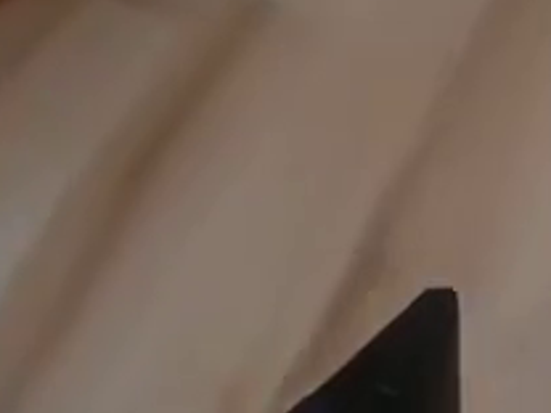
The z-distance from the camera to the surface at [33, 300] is 11.1 in.
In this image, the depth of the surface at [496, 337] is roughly 10.1 in.
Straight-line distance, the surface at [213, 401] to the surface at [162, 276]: 1.7 in.
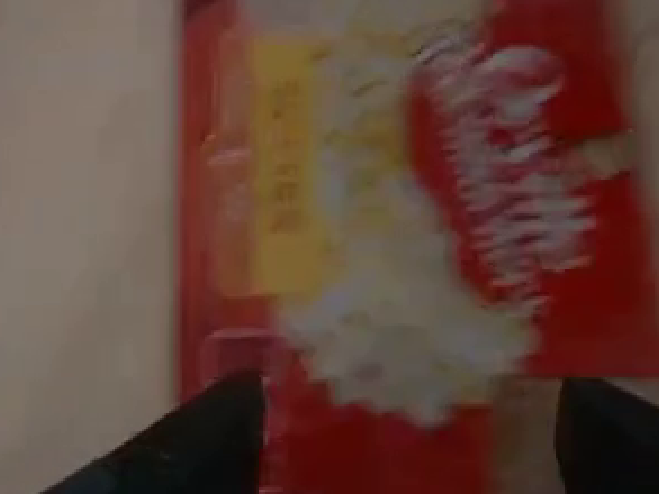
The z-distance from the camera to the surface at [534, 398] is 5.7 in.
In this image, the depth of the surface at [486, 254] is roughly 5.9 in.
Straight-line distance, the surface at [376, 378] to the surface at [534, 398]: 1.3 in.
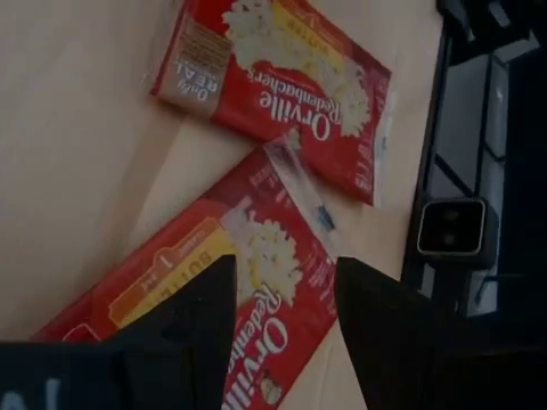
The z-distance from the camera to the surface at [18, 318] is 5.1 in.
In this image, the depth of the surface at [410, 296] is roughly 3.1 in.
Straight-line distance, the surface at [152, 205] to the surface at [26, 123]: 2.3 in.
